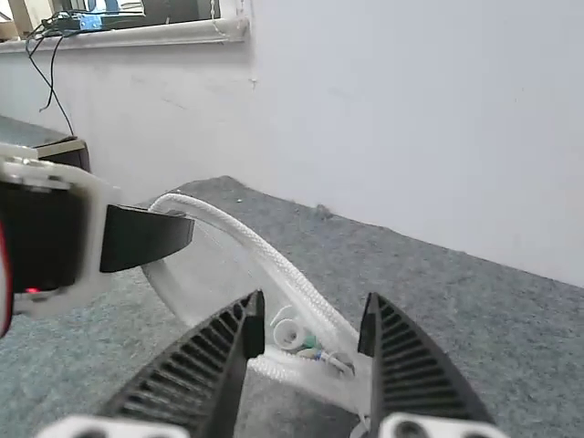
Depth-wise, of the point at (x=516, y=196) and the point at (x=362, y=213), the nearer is the point at (x=516, y=196).
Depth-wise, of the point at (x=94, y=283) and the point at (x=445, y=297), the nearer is the point at (x=94, y=283).
